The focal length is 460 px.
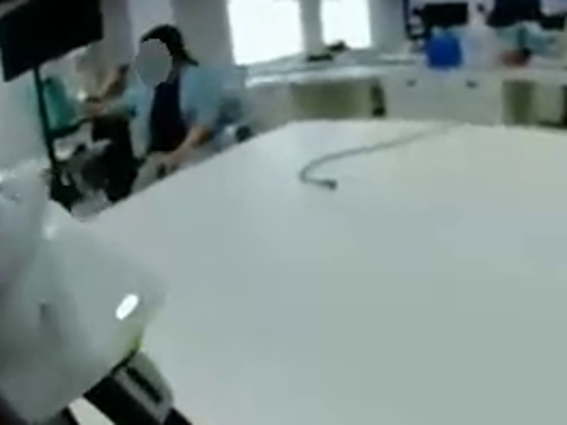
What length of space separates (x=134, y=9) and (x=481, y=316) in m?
4.03

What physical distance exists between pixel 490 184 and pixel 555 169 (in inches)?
6.21

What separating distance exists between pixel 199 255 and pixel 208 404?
0.29 meters

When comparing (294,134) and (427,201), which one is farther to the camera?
(294,134)

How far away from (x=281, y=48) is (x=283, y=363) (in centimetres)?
465.0

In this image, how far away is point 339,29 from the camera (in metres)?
4.99

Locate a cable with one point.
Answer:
[354, 152]

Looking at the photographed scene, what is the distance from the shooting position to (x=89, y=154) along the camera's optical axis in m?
2.23

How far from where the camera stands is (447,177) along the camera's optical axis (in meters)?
0.70

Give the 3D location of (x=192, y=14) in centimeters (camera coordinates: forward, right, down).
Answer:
(360.5, -84.2, -170.4)

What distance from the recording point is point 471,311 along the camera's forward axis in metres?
0.36

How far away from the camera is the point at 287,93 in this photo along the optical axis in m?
3.36

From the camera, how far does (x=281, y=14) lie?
4.56 metres

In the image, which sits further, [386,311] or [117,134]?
[117,134]

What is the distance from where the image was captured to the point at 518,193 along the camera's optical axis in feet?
1.97

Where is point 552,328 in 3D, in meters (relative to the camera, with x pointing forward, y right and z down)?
(0.315, 0.217, 0.089)

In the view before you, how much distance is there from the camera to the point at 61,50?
170.5 centimetres
